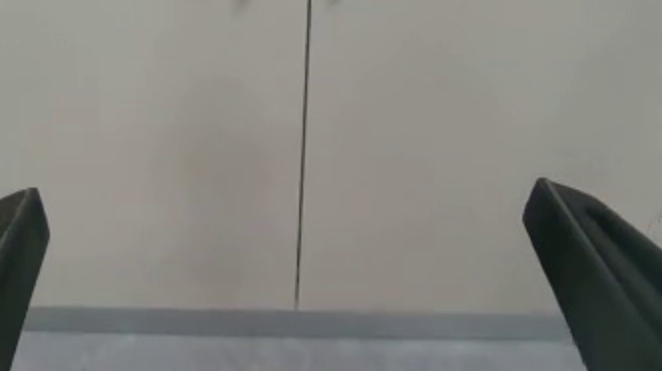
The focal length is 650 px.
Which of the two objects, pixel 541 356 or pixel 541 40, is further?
pixel 541 356

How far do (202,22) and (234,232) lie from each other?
9.10 inches

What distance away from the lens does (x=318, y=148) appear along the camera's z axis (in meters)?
0.629

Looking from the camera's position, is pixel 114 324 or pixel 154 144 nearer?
pixel 154 144

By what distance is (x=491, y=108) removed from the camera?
0.622 m

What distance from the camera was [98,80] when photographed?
0.565 metres

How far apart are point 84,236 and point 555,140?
1.587ft

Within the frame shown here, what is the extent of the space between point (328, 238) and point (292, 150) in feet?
0.394

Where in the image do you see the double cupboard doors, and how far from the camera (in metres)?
(302,88), 0.590 metres

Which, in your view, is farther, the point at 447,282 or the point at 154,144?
the point at 447,282

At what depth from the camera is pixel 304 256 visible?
27.94 inches

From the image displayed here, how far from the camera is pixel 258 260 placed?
2.324 feet

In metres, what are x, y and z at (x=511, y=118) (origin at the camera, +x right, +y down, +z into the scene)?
(0.162, -0.060, 0.631)

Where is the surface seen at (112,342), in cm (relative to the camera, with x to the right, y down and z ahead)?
(-29.1, 20.7, 81.9)

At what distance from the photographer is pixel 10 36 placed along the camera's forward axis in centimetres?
53.5

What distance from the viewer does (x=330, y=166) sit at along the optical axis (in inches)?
25.26

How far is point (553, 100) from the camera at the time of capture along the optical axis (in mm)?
624

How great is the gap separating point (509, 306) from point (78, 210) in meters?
0.502
